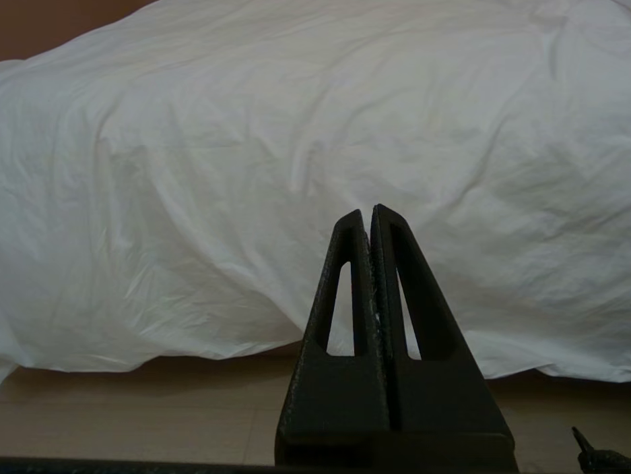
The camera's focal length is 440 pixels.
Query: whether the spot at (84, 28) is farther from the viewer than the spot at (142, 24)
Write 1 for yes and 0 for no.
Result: 1
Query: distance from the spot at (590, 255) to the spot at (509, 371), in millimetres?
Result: 196mm
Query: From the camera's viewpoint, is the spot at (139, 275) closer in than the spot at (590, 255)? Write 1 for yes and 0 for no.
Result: 0
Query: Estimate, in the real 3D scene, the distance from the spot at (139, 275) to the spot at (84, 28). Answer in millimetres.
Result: 2039mm
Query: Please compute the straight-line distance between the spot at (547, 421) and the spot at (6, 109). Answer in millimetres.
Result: 1031mm
